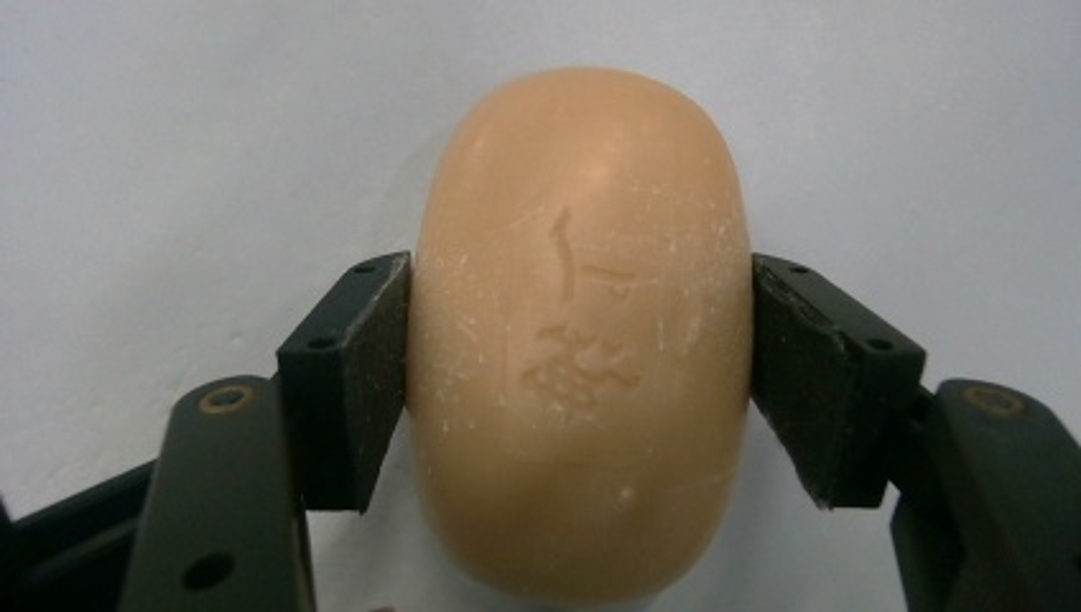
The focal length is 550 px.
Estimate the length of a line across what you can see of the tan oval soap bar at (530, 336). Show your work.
Actual size ≈ 5.4 cm
Endpoints: (409, 336), (750, 336)
Size in the image = 750 - 409 = 341 px
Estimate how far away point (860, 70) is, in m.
0.121
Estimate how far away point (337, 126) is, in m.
0.118
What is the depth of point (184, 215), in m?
0.115
